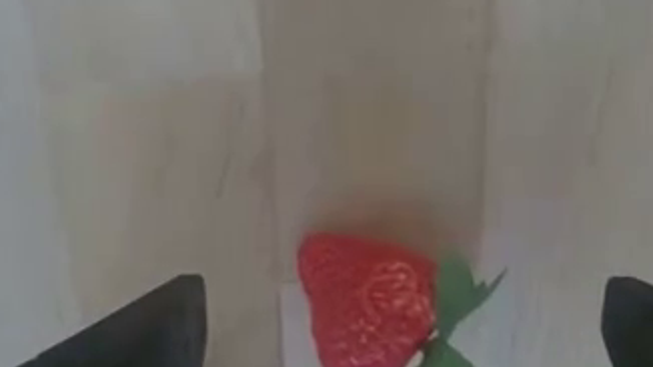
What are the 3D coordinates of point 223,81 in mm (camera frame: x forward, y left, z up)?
(131, 21, 20)

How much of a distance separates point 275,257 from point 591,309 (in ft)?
0.24

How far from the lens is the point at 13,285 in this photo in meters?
0.14

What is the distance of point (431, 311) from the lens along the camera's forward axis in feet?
0.40

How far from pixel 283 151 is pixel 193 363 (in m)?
0.05

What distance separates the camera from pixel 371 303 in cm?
11.9

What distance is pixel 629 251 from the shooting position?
0.461 ft

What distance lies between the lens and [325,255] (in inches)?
5.20

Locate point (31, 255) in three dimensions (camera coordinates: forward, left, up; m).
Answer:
(0.142, 0.065, -0.016)

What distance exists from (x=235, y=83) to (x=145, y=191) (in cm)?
3.0

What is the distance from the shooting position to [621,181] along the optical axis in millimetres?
136

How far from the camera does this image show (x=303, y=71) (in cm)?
13.0

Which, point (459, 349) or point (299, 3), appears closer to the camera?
point (299, 3)

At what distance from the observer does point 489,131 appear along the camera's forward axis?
0.438ft

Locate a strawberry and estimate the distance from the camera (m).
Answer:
(373, 311), 0.118 m

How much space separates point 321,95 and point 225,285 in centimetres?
4.7
